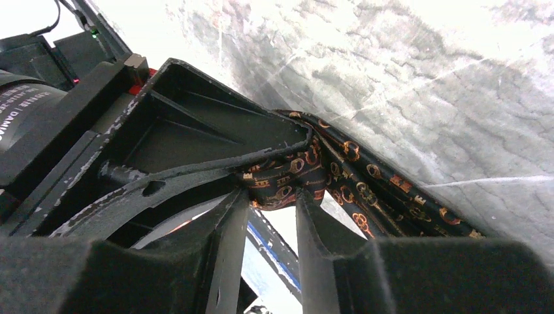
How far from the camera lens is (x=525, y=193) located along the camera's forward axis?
8.7cm

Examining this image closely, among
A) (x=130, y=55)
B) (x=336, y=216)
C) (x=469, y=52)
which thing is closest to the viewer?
(x=469, y=52)

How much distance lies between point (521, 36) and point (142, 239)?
160 millimetres

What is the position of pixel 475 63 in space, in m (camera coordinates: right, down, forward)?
(0.054, -0.026, 0.079)

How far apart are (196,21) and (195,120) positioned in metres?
0.096

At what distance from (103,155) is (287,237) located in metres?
0.215

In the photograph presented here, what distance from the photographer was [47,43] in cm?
37.5

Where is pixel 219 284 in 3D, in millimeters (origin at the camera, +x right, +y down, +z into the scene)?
(-17, 35, 76)

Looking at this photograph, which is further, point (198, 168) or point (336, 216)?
point (336, 216)

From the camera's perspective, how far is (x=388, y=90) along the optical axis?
0.105 m

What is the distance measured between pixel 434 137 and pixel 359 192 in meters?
0.044

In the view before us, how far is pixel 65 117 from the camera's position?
11.1 centimetres

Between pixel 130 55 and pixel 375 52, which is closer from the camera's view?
pixel 375 52

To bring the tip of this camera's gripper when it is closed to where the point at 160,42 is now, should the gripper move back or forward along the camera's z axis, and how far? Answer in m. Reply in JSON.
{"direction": "forward", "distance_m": 0.119}

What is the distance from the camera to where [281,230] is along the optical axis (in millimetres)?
294

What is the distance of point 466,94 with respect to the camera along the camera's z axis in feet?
0.279

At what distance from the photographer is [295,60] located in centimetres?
13.5

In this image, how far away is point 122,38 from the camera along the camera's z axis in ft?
1.227

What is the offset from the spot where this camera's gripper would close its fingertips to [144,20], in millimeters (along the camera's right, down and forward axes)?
(-126, -148, 120)

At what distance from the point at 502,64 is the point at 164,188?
0.123m

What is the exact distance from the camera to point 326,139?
0.465 feet

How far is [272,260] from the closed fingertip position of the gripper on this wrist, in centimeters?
25.0

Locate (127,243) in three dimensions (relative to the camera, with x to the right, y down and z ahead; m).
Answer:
(-0.073, 0.041, 0.133)

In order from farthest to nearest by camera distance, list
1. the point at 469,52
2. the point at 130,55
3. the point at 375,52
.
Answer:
the point at 130,55
the point at 375,52
the point at 469,52

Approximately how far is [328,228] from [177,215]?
0.089 meters

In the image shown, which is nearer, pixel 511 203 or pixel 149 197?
pixel 511 203

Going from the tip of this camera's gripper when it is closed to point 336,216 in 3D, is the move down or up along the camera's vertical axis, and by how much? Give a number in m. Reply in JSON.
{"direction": "down", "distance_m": 0.022}
